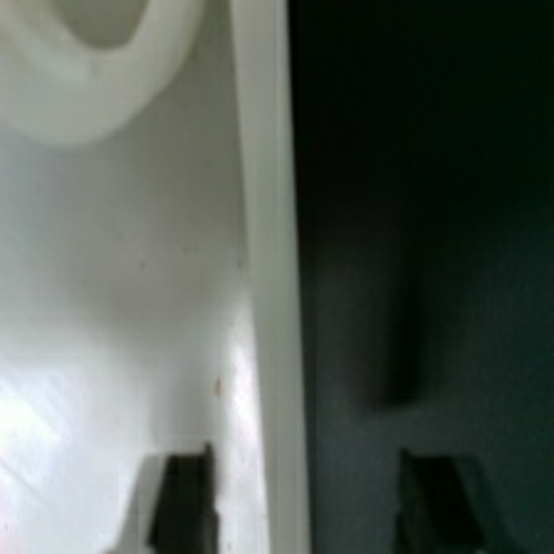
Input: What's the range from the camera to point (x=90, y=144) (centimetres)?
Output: Around 7.9 cm.
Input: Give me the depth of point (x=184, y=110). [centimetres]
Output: Around 7.9 cm.
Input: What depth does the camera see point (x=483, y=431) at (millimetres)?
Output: Around 101 mm.
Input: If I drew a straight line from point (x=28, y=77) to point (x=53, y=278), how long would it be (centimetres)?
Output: Around 2.3 cm.
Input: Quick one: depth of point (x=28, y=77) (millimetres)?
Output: Around 75 mm.
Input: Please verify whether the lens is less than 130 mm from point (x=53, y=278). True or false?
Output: True.
